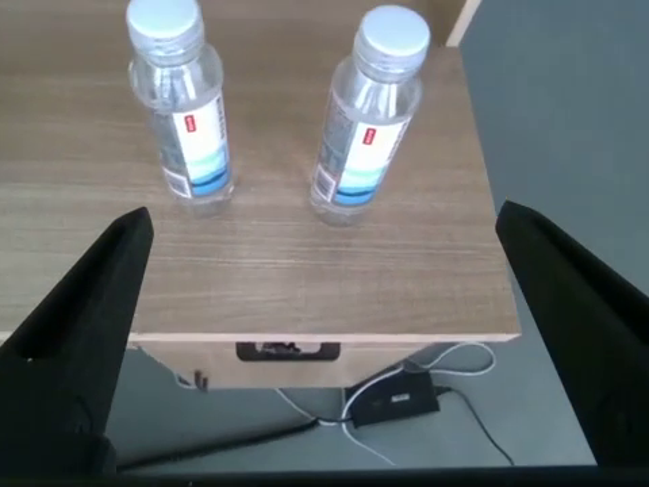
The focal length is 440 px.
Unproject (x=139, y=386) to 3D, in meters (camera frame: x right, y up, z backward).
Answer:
(-0.433, -0.336, -1.003)

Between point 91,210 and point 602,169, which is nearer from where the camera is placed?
point 91,210

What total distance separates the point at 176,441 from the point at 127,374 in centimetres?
19.4

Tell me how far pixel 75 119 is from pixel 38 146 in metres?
0.044

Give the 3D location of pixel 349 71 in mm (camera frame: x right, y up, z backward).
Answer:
(15, 103, -264)

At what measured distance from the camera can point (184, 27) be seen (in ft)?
0.724

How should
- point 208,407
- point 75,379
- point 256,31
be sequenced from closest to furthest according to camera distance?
1. point 75,379
2. point 256,31
3. point 208,407

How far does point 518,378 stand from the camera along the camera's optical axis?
1.159 m

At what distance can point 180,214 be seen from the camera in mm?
394

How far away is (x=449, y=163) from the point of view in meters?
0.462

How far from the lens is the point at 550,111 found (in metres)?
1.514

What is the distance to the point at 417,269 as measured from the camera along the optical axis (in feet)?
1.333

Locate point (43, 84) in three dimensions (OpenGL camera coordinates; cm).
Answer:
(-28.7, 16.3, -42.7)

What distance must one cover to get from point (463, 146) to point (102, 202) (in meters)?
0.363

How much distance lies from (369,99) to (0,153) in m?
0.354

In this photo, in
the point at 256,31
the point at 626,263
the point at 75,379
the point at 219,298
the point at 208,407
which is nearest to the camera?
the point at 75,379

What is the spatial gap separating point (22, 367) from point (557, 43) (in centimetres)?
193.1

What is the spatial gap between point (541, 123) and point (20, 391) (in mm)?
1664

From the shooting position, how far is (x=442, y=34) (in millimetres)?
536

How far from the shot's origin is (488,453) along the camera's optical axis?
42.60 inches

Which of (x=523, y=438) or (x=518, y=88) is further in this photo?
(x=518, y=88)

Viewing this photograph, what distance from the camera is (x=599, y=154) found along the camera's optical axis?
4.863 feet

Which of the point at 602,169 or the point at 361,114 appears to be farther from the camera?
the point at 602,169
